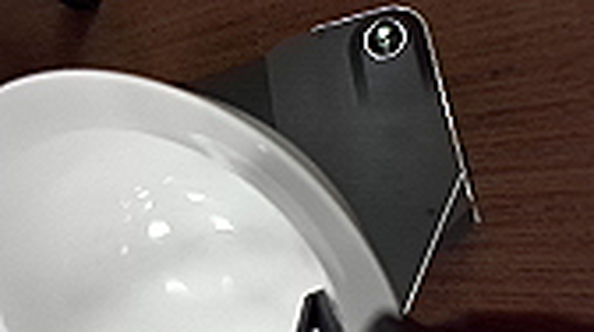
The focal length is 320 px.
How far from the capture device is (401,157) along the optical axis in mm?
391

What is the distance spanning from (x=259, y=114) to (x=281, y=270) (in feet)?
1.258

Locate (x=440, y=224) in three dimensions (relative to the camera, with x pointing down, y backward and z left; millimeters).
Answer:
(66, -360, -162)

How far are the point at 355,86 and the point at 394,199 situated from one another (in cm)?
15.8

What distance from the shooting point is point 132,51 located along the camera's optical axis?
2.671 ft

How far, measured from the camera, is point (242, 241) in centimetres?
16.2

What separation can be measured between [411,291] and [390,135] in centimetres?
18.4

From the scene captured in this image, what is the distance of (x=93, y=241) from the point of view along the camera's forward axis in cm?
16.4

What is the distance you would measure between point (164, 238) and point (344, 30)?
1.265 ft

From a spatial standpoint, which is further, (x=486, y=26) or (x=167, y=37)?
(x=167, y=37)

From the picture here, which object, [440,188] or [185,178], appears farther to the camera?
[440,188]

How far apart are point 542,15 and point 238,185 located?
564mm

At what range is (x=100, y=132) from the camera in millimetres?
146

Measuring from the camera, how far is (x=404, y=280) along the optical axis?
35.9 cm

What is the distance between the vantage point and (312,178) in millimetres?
126

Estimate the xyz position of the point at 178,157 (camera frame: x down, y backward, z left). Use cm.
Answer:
(-0.4, -15.4, 5.7)

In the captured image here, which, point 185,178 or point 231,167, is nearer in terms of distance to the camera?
point 231,167

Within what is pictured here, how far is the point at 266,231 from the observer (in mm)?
158

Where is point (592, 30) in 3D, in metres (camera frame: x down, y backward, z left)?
(-0.205, -0.479, -0.445)

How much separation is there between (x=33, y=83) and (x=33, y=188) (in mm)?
55

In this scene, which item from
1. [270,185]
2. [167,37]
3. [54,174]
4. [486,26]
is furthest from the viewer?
[167,37]

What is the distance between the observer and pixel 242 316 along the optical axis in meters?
0.164

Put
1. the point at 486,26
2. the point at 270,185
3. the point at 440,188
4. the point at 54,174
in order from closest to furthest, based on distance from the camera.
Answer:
the point at 270,185, the point at 54,174, the point at 440,188, the point at 486,26
